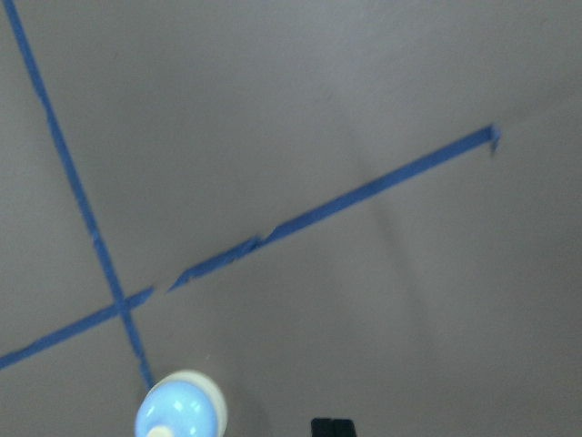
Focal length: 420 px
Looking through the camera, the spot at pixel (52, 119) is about 0.349m away.
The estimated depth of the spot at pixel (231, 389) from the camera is 0.314m.
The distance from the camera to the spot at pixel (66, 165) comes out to 0.345m.
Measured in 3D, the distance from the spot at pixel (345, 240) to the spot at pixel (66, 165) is 0.235m.
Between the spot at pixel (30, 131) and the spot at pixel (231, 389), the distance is 0.268m.
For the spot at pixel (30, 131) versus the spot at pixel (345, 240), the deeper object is the spot at pixel (30, 131).
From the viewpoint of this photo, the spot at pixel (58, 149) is 0.347m away.
